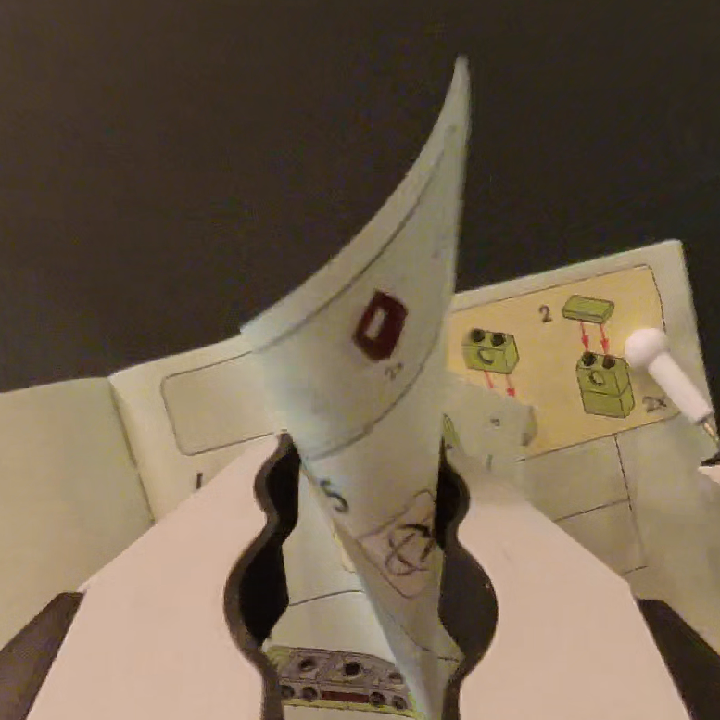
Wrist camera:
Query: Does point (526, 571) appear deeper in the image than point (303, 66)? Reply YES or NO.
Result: NO
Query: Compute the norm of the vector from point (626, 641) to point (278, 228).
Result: 4.6 inches
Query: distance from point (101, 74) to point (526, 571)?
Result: 5.2 inches
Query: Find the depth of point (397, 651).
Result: 5.2 inches
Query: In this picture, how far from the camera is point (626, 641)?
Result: 3.2 inches
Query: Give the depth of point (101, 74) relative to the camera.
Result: 6.6 inches
